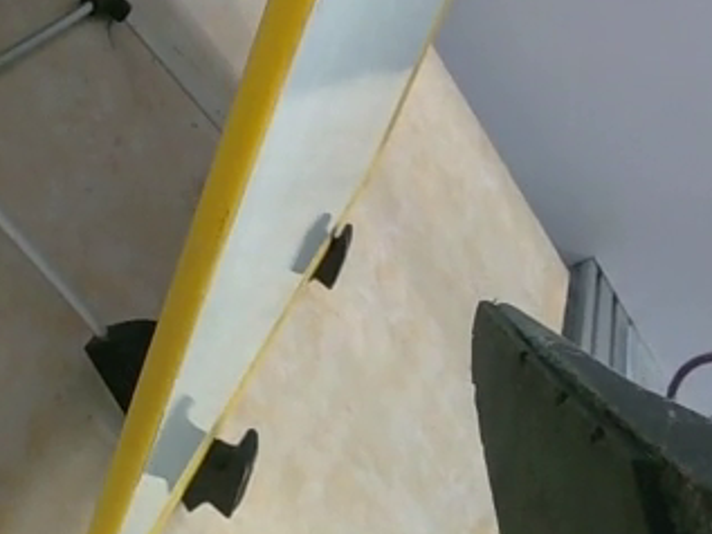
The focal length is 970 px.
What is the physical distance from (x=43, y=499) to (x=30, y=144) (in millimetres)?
128

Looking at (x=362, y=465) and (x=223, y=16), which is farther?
(x=223, y=16)

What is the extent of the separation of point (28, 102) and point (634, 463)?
30.5 cm

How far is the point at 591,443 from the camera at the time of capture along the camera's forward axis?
0.352ft

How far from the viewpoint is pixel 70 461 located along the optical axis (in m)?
0.30

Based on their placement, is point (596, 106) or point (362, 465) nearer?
point (362, 465)

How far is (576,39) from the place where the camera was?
2.799 ft

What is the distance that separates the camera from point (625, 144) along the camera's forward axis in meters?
0.89

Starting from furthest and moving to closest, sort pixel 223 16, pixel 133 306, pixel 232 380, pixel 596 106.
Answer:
pixel 596 106, pixel 223 16, pixel 133 306, pixel 232 380

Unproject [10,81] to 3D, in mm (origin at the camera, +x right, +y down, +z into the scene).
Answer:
(-128, -69, 343)

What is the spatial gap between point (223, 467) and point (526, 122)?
645mm

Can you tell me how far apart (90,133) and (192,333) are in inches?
8.91

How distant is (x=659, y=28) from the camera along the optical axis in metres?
0.83

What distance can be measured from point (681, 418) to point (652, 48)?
0.79 m

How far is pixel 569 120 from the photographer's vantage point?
2.910 ft

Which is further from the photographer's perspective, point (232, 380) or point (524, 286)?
point (524, 286)

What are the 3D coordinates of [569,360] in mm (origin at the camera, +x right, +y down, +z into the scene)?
(25, 11, 124)

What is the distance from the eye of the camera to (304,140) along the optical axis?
205 millimetres

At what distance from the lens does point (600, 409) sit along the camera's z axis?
0.349 feet

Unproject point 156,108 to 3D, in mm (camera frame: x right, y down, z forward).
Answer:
(-89, -70, 420)

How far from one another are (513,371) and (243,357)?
0.18 m

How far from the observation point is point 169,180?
0.41m

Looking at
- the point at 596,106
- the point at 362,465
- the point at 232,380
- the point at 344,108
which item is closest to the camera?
the point at 344,108
